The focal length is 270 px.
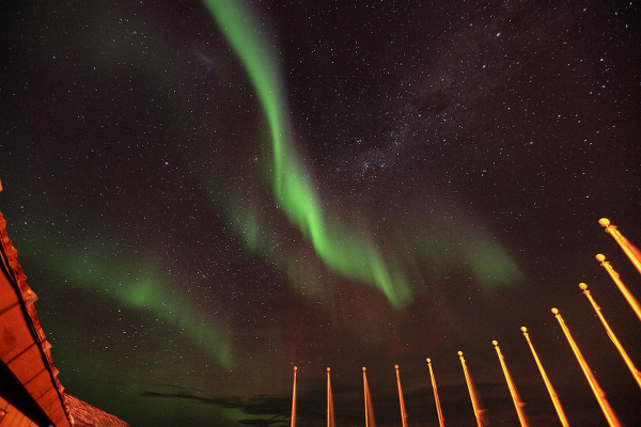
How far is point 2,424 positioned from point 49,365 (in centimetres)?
91

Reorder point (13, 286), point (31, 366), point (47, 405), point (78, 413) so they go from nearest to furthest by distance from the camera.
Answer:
point (13, 286)
point (31, 366)
point (47, 405)
point (78, 413)

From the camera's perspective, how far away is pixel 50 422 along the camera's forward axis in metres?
4.77

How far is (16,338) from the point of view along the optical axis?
315 centimetres

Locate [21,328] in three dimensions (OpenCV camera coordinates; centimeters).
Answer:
(-348, 134, 320)

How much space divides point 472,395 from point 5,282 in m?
27.3

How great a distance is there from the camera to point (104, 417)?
46938 millimetres

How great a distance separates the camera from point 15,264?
2.86 m

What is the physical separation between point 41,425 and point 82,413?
181 feet

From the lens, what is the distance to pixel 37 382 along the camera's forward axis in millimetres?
3908

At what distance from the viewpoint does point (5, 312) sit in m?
2.88

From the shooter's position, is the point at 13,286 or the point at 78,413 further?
the point at 78,413

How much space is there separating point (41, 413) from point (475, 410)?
2575 centimetres

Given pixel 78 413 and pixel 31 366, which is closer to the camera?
pixel 31 366

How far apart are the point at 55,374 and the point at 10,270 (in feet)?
8.16

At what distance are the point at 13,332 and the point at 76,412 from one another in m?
55.9

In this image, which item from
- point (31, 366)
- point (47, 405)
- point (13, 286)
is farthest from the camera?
point (47, 405)

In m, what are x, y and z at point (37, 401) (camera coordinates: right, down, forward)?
(-4.23, 2.82, 4.11)

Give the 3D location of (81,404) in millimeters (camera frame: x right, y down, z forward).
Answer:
(-40699, 32504, 46844)

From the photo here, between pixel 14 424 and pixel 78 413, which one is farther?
pixel 78 413

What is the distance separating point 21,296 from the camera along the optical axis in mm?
3039

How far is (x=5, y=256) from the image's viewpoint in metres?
2.74

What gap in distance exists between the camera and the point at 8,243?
2.71 m
